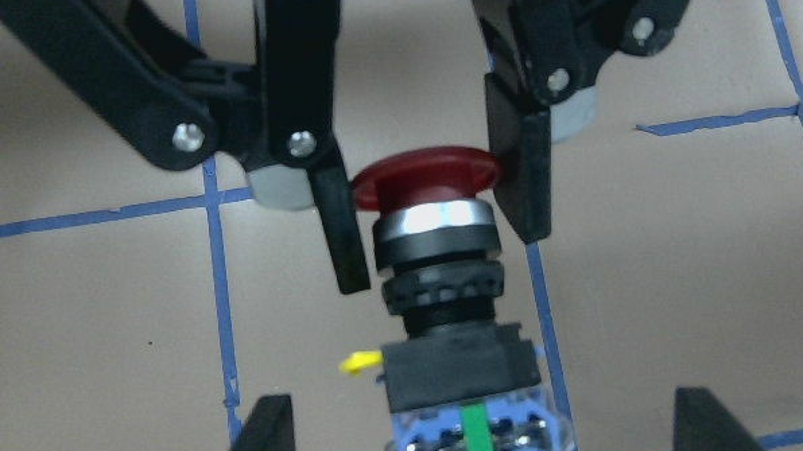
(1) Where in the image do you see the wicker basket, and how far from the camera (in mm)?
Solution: I'd need a view that shows the wicker basket, and this one doesn't.
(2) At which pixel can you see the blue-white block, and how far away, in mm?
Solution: (474, 446), 125 mm
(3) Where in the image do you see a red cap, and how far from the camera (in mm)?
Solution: (425, 174), 140 mm
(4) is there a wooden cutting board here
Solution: no
